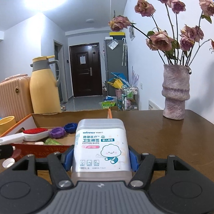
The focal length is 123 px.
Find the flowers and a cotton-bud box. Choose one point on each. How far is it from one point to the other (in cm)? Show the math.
Flowers: at (165, 39), depth ≈ 26.1 cm
Cotton-bud box: at (101, 145), depth ≈ 11.8 cm
Offset in the image plane ≈ 31.3 cm
Depth offset = 26.1 − 11.8 = 14.3 cm
Distance = √(offset in the image plane² + depth offset²) = √(31.3² + 14.3²) = 34.4 cm
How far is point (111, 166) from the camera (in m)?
0.102
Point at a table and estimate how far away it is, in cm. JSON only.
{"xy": [175, 141], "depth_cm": 32.7}
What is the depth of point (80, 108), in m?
3.427
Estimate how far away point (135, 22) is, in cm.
145.7
